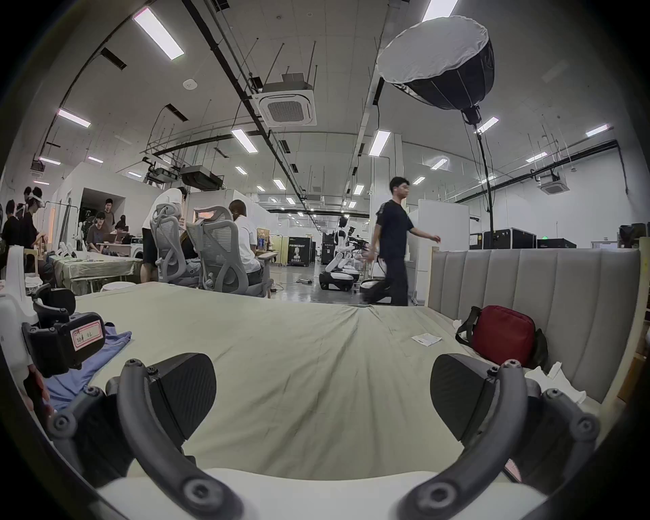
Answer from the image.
From where the picture was taken, pixel (247, 133) is about 384 centimetres away.
Looking through the camera, pixel (176, 296) is about 86 centimetres away.
Pixel (342, 181) and pixel (203, 159) are 554 centimetres apart.
The camera sees pixel (342, 181) at a depth of 744 centimetres.
The camera depth at pixel (242, 153) is 588 centimetres.
The camera sees pixel (169, 180) at a depth of 524 centimetres.
Pixel (203, 159) has a depth from the camera of 557 centimetres.
